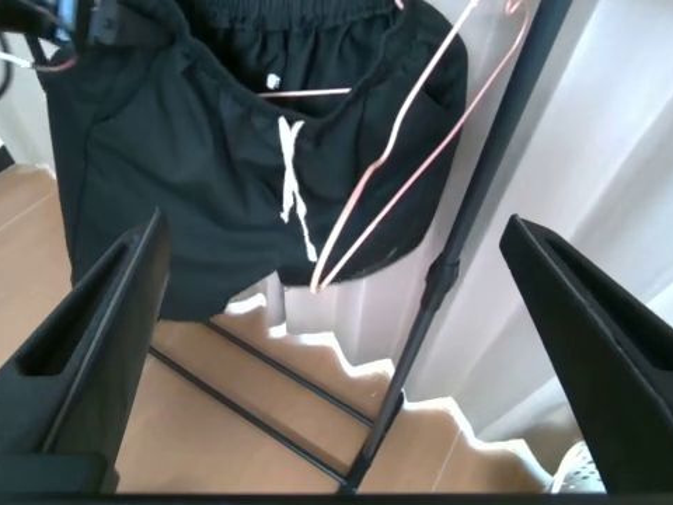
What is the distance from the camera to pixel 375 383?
1.311 metres

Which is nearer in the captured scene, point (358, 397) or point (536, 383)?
point (536, 383)

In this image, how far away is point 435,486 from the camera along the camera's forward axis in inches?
45.14

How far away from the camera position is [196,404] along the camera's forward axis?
48.80 inches

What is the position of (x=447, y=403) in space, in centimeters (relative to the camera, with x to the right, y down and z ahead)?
(30.5, 41.5, 126.2)

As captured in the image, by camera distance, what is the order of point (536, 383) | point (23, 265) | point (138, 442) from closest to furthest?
point (536, 383)
point (138, 442)
point (23, 265)

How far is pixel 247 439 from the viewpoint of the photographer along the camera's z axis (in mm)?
1191

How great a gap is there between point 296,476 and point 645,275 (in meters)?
0.905

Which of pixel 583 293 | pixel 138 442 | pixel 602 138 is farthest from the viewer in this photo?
pixel 138 442

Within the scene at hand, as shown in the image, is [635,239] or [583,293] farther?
[635,239]

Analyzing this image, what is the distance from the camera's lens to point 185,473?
1127mm

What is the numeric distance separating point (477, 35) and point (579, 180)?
9.21 inches

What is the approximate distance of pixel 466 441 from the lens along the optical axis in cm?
122.4

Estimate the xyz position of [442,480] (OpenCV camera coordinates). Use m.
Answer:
(0.267, 0.577, 1.154)

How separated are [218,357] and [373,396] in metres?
0.470

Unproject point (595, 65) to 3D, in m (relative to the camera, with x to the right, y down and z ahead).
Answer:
(0.283, -0.205, 0.510)

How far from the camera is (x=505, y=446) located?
1.204m

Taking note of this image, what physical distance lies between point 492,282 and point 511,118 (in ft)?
1.904

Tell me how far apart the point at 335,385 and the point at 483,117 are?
88.6 cm

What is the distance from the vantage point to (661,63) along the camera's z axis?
478 mm

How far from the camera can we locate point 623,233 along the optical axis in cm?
62.9

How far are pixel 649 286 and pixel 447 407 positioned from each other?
2.424ft

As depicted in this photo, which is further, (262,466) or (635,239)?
(262,466)
